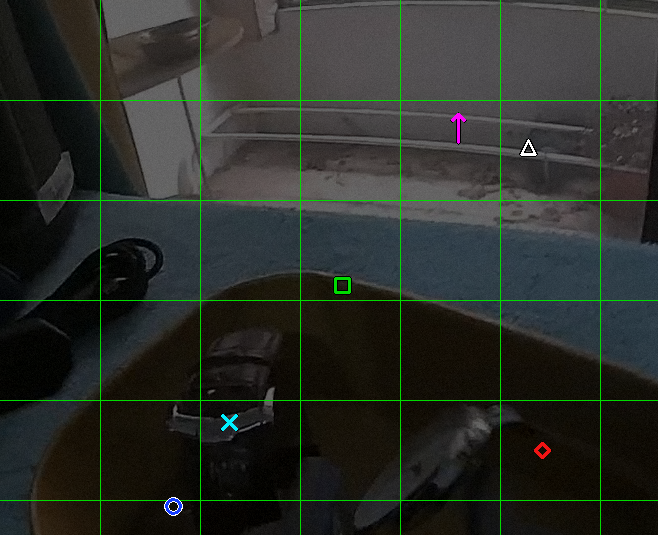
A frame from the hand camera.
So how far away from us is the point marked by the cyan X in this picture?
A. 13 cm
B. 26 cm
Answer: A
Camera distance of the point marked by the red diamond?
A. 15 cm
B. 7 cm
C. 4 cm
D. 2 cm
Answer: A
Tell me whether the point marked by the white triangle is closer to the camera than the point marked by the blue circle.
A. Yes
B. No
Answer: B
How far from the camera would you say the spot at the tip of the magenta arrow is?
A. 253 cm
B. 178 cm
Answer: B
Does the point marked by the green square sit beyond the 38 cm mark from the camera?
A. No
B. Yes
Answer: A
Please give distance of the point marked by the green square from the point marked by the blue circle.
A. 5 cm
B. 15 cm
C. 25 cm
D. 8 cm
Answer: D
